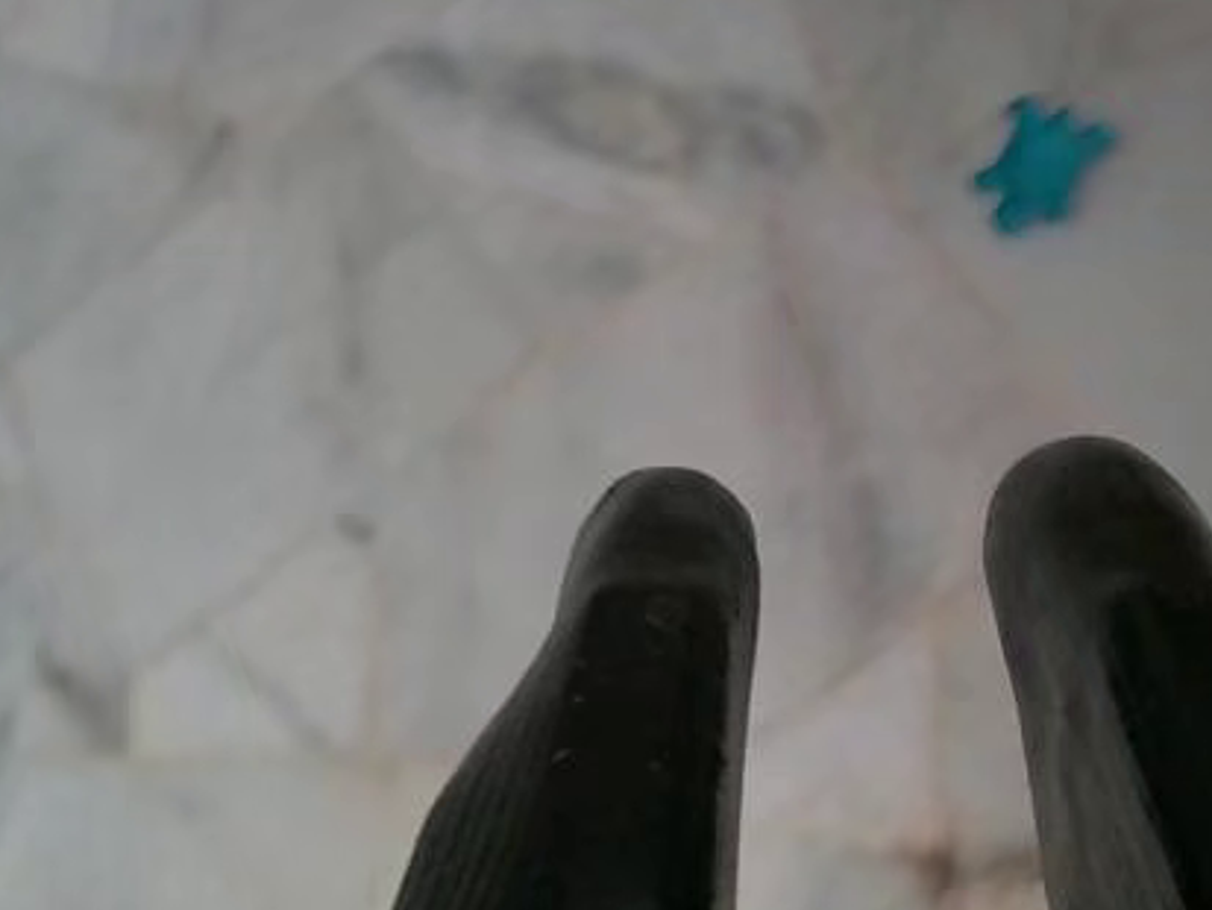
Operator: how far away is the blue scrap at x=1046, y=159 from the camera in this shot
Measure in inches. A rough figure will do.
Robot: 31 inches
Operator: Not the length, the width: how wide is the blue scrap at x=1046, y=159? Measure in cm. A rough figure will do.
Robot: 6 centimetres
